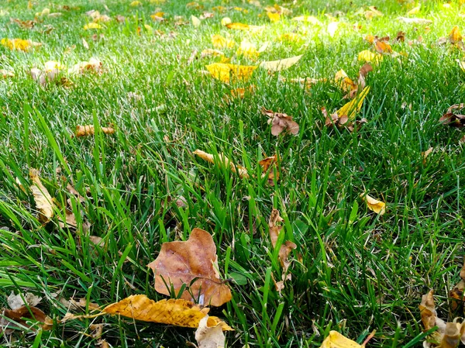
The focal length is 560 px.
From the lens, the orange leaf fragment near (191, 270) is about 0.44 metres away.
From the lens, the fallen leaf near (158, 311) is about 0.40 metres away.
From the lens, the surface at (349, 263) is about 0.44 metres away.
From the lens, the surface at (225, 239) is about 0.48 metres away.
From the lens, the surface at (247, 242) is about 0.47 metres away.
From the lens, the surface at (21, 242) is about 0.48 metres away.
